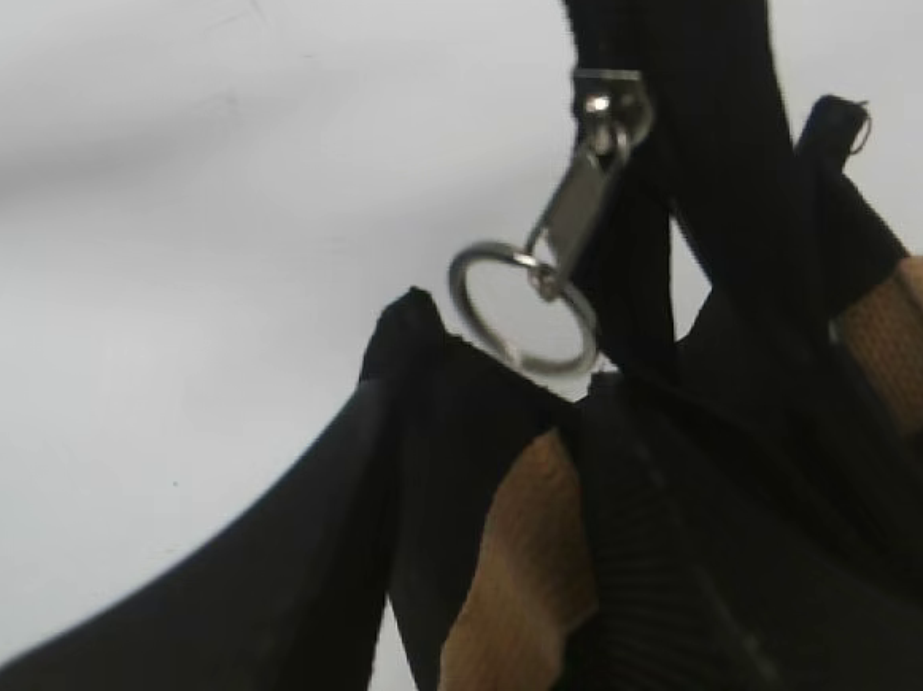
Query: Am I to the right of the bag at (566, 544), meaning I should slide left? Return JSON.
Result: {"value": false}
